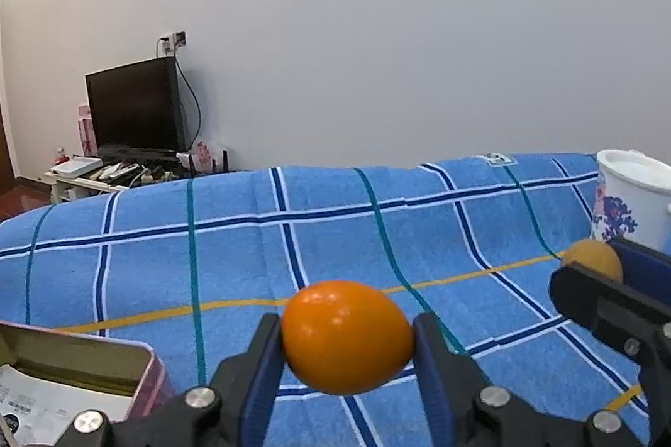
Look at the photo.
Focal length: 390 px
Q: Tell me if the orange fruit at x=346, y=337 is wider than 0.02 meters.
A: Yep
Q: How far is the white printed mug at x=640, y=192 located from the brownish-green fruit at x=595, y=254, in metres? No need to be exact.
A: About 0.21 meters
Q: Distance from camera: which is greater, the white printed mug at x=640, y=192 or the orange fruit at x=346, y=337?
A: The white printed mug
